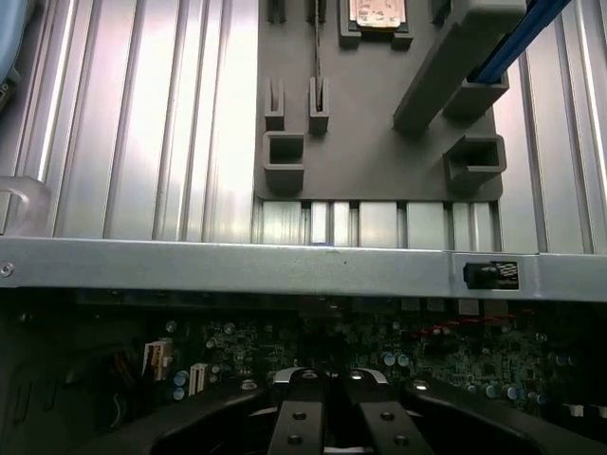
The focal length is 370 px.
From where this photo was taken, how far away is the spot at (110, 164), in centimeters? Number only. 31.9
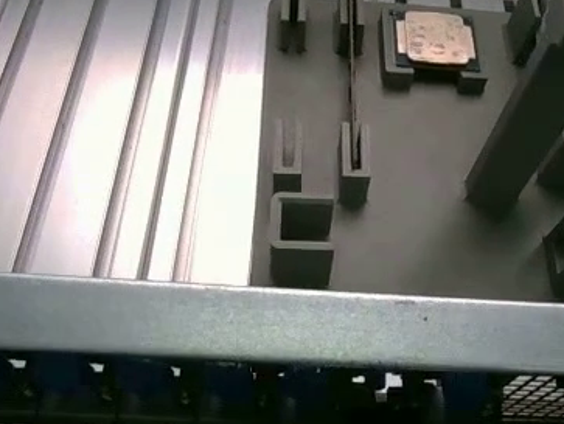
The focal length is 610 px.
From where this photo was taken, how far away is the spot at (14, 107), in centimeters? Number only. 38.9
